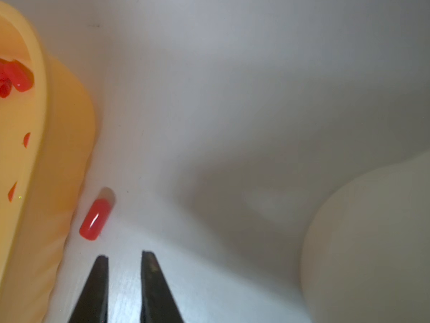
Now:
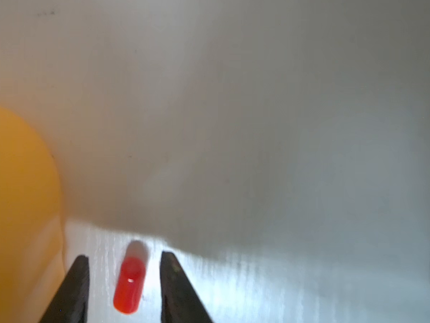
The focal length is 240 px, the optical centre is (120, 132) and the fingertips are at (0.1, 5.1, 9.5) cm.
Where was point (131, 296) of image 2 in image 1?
[94, 227]
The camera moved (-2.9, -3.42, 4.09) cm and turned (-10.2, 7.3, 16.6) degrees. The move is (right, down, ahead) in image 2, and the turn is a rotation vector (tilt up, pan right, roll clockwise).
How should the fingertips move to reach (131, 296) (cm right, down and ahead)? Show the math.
In image 1: (94, 227)
Lens distortion: small
Without the rotation = (94, 227) rotated by (10.2, -7.3, -16.6) degrees = (87, 189)
Disparity in y = 189 - 296 = -107 px
Pixels from centre = 189 - 132 = 57 px
Depth = (focal length * move down - pixels from centre * move ahead) / disparity = (240 * (-3.42) - 57 * 4.09) / (-107) = (-820.8 - 233.13) / (-107) = -1053.93 / (-107) = 9.8 cm
Right of the camera ≈ 0.4 cm
Down from the camera ≈ 6.2 cm
From the fingertips = (right, down, depth) - fingertips = (0.4, 6.2, 9.8) - (0.1, 5.1, 9.5) = (0.3, 1.1, 0.3) cm
Between the fingers? maybe
